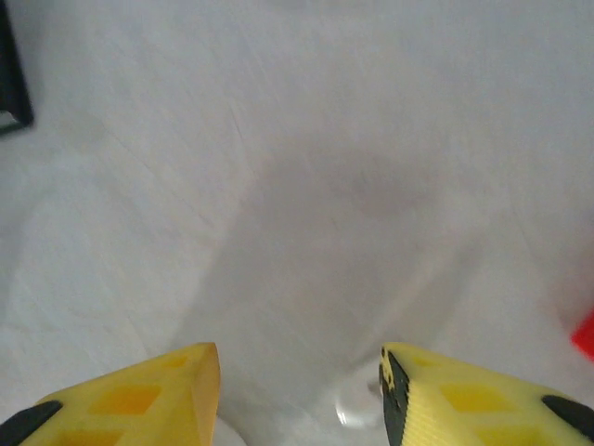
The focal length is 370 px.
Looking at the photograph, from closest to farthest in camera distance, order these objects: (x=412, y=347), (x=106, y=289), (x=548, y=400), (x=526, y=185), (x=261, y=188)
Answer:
1. (x=548, y=400)
2. (x=412, y=347)
3. (x=526, y=185)
4. (x=261, y=188)
5. (x=106, y=289)

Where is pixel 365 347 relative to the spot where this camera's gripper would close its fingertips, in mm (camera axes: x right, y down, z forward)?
(24, 9, 37)

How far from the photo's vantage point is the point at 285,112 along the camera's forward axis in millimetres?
128

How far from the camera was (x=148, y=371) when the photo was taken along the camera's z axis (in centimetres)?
7.4

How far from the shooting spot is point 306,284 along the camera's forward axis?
13.3cm

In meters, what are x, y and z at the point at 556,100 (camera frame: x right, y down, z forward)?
(0.078, -0.037, 0.107)

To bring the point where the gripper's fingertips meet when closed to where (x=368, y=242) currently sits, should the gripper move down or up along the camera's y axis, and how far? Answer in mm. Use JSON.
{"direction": "up", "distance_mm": 29}

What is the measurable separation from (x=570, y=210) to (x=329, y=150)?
0.076 m

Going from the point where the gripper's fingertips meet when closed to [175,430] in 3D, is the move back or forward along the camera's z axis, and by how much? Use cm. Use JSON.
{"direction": "back", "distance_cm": 3.0}

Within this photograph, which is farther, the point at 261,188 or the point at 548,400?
the point at 261,188

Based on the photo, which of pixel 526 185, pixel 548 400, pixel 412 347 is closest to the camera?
pixel 548 400

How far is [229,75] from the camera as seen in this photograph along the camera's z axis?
0.132m

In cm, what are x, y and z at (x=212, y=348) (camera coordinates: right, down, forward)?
(-1.9, 2.9, 8.6)

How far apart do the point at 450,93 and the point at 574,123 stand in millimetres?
36

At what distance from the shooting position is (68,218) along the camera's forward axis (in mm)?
157

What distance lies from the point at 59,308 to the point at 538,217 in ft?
0.634

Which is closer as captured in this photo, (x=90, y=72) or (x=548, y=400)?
(x=548, y=400)

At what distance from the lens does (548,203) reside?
0.362 ft

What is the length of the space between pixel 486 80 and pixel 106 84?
0.456ft

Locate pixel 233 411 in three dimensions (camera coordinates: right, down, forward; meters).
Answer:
(-0.024, 0.076, 0.147)

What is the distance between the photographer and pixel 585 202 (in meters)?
0.108

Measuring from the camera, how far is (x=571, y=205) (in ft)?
0.357

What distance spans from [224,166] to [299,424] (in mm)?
103

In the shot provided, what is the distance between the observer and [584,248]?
109 mm

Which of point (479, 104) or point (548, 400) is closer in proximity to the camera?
point (548, 400)

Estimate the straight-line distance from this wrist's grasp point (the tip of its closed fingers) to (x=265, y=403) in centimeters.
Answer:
6.2

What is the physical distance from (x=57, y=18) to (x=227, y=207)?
4.19 inches
